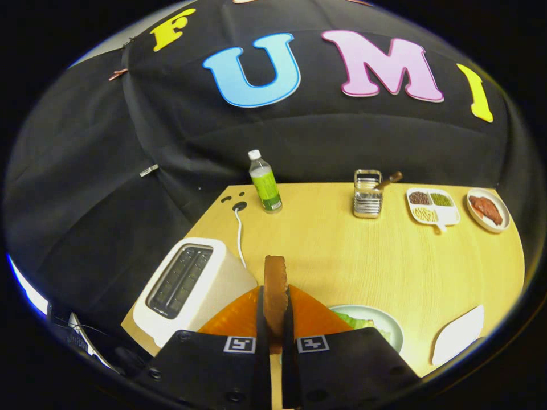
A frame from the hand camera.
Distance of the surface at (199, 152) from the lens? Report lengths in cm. 77.3
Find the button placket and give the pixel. not in this picture
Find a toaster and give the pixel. (192, 287)
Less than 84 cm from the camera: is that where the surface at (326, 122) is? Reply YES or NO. YES
